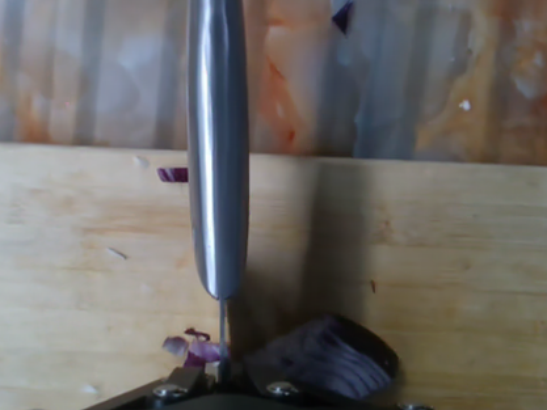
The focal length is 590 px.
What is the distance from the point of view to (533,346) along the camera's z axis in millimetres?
284

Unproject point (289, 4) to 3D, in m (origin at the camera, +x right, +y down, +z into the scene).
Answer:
(0.007, -0.097, 0.289)

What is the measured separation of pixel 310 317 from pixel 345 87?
0.11 metres

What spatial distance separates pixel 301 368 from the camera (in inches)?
9.84

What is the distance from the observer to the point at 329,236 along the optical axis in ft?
0.91

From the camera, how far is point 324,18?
290mm

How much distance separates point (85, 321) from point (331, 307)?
117mm

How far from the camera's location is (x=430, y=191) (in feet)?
0.91

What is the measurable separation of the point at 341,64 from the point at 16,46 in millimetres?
161

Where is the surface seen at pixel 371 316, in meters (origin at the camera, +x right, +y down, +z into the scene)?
(0.046, 0.052, 0.281)

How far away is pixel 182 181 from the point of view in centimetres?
27.3

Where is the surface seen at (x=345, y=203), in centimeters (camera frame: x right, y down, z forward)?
(3.3, -0.1, 27.7)

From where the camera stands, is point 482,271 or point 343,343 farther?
point 482,271

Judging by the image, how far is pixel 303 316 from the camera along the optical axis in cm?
28.1

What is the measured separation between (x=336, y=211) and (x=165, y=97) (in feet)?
0.33

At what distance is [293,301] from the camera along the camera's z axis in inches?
11.02

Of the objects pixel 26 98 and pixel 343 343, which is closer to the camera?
pixel 343 343

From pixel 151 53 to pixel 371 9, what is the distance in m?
0.11

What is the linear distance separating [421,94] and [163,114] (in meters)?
0.13

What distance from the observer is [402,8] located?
0.29 metres

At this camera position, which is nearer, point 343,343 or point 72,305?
point 343,343
